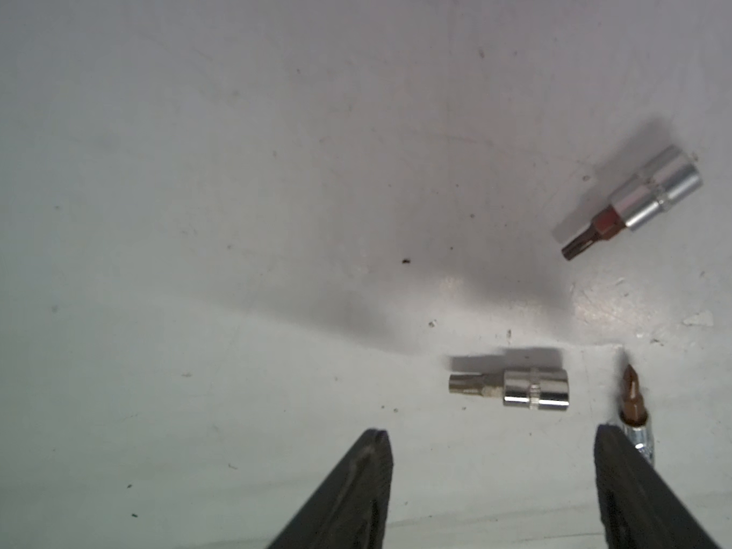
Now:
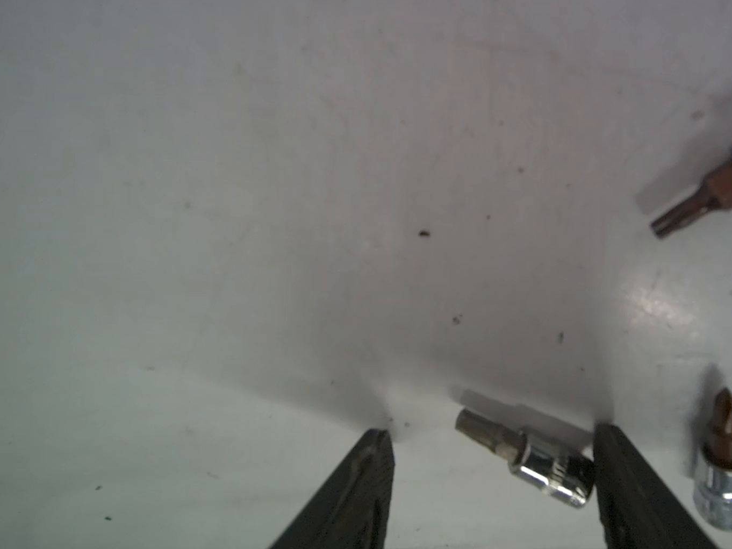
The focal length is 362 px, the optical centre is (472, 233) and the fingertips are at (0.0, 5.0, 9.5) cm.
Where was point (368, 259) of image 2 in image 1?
[365, 281]
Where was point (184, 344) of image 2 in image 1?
[216, 353]
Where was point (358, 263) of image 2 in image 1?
[357, 284]
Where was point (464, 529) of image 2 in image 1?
[446, 499]
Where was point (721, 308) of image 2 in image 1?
[620, 306]
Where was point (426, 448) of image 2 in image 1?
[412, 428]
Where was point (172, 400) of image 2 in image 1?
[202, 402]
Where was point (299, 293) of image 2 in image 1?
[311, 308]
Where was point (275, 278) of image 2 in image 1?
[293, 298]
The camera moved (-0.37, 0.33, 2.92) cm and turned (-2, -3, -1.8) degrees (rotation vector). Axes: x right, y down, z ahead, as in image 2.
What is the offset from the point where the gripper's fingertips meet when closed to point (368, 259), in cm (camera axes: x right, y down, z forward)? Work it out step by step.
In image 1: (365, 281)
Lens distortion: small
Without the rotation = (365, 281) rotated by (2, 3, 1.8) degrees = (384, 265)
Parallax in x = 384 - 368 = 16 px
Pixels from centre = 384 - 472 = -88 px
Depth = (focal length · move right - pixels from centre · move ahead) / parallax = (362 · (-0.37) - (-88) · 2.92) / 16 = (-133.94 - (-256.96)) / 16 = 123.02 / 16 = 7.7 cm
Right of the camera = (x - centre x) · depth / focal length = (368 - 472) · 7.7 / 362 = -2.2 cm
Down from the camera = (y - centre y) · depth / focal length = (259 - 233) · 7.7 / 362 = 0.6 cm
From the fingertips = (right, down, depth) - fingertips = (-2.2, 0.6, 7.7) - (0.0, 5.0, 9.5) = (-2.2, -4.4, -1.8) cm
If I closed now, would that point be between the fingertips? no
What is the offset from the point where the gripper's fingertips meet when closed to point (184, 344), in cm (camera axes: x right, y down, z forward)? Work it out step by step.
In image 1: (216, 353)
Lens distortion: small
Without the rotation = (216, 353) rotated by (2, 3, 1.8) degrees = (243, 328)
Parallax in x = 243 - 184 = 59 px
Pixels from centre = 243 - 472 = -229 px
Depth = (focal length · move right - pixels from centre · move ahead) / parallax = (362 · (-0.37) - (-229) · 2.92) / 59 = (-133.94 - (-668.68)) / 59 = 534.74 / 59 = 9.1 cm
Right of the camera ≈ -7.3 cm
Down from the camera ≈ 2.6 cm
From the fingertips = (right, down, depth) - fingertips = (-7.3, 2.6, 9.1) - (0.0, 5.0, 9.5) = (-7.3, -2.4, -0.4) cm
If I closed now, would that point be between the fingertips? no
